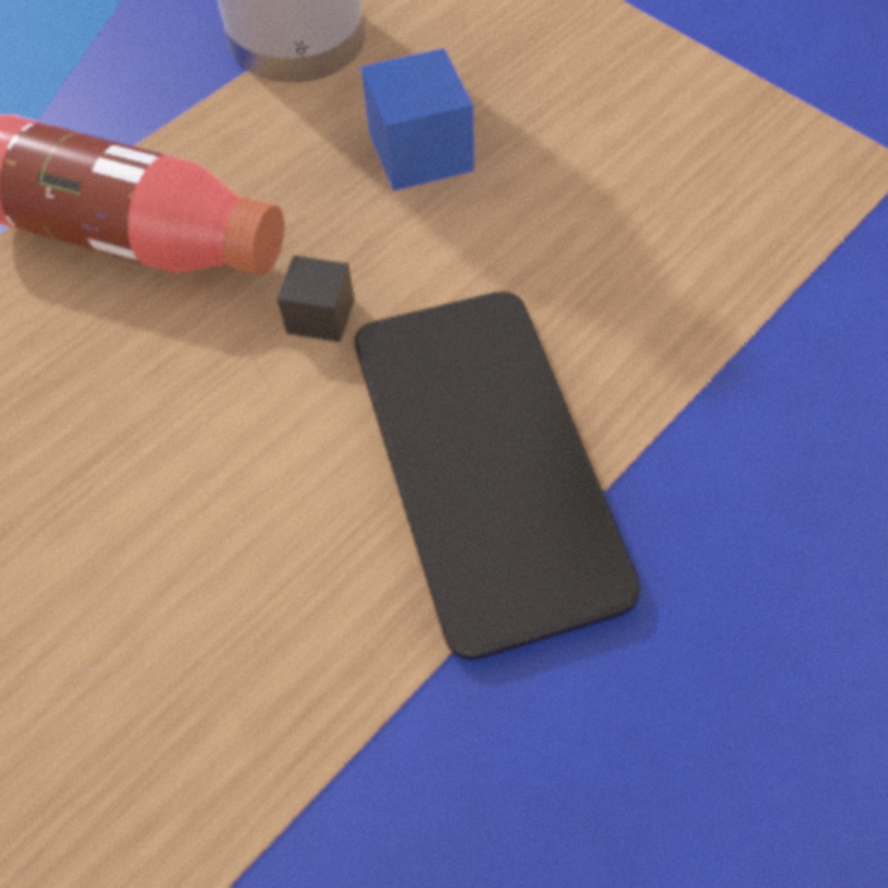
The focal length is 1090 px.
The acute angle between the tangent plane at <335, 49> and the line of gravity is 1 degree.
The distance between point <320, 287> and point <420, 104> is 10 centimeters.
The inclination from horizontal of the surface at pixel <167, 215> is 44 degrees.
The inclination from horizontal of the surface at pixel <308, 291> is 0 degrees.
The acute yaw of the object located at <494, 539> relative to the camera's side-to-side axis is 74 degrees.
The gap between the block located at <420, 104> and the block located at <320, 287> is 7 centimeters.
